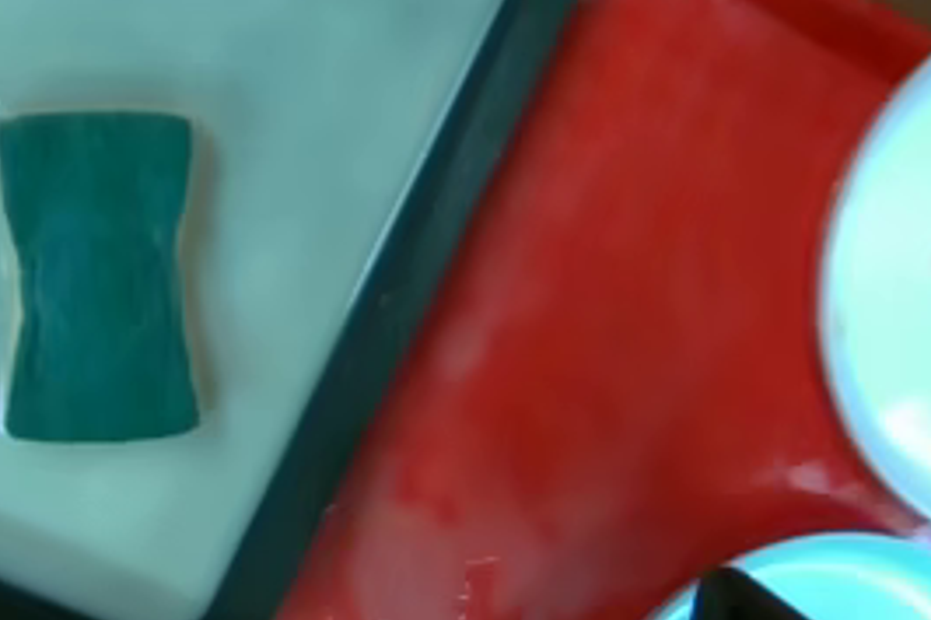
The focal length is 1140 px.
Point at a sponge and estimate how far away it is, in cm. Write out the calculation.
Position in the image: (92, 159)
Edges: (93, 112), (101, 437)
Span in pixels = sqrt((101 - 93)**2 + (437 - 112)**2) = 325 px
Physical span ~ 8.7 cm
Distance from the camera = focal length * physical span / span in pixels = 1140 * 8.7 / 325 = 30.5 cm
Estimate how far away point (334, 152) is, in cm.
33.9
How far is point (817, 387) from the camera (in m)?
0.367
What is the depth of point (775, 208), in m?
0.361
